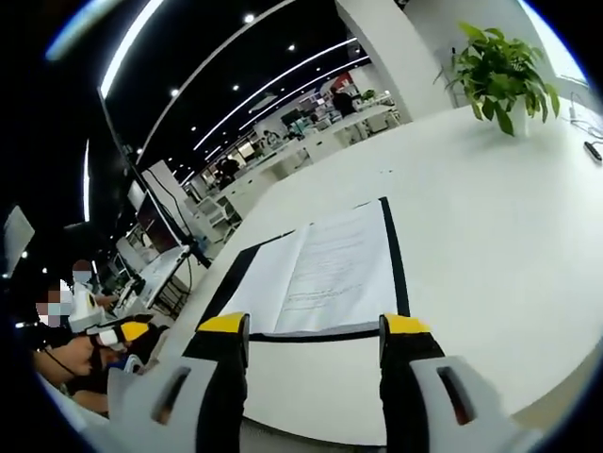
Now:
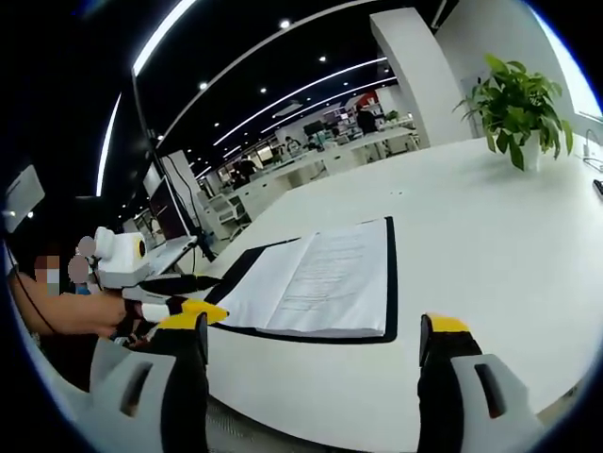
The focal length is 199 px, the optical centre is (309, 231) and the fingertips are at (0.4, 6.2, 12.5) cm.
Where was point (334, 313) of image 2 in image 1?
[342, 308]
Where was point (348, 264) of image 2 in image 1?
[348, 253]
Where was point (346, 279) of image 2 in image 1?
[349, 270]
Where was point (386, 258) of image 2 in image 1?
[387, 241]
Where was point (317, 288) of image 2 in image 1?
[320, 283]
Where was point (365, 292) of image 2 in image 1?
[371, 281]
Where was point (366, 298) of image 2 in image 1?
[373, 288]
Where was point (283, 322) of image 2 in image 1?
[290, 323]
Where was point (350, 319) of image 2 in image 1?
[361, 312]
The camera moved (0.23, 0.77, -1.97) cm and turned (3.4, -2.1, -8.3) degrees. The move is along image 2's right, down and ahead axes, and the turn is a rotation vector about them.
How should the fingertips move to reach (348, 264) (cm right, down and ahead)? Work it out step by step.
In image 1: (348, 253)
Lens distortion: small
With the camera's turn undone = (348, 253) rotated by (-3.4, 2.1, 8.3) degrees = (351, 271)
Parallax in y = 271 - 264 = 7 px, too small to triangulate
Depth ≈ 35.5 cm
Right of the camera ≈ 7.0 cm
Down from the camera ≈ 6.1 cm
From the fingertips = (right, down, depth) - fingertips = (7.0, 6.1, 35.5) - (0.4, 6.2, 12.5) = (6.6, -0.1, 23.0) cm
If I closed now, would that point be between the fingertips? no
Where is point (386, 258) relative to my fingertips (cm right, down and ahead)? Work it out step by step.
In image 1: (387, 241)
Lens distortion: small
With the camera's turn undone = (387, 241) rotated by (-3.4, 2.1, 8.3) degrees = (393, 265)
Parallax in x = 393 - 386 = 7 px, too small to triangulate
Depth ≈ 32.5 cm
Right of the camera ≈ 13.3 cm
Down from the camera ≈ 4.6 cm
From the fingertips = (right, down, depth) - fingertips = (13.3, 4.6, 32.5) - (0.4, 6.2, 12.5) = (12.9, -1.6, 20.0) cm
If I closed now, would that point be between the fingertips? no
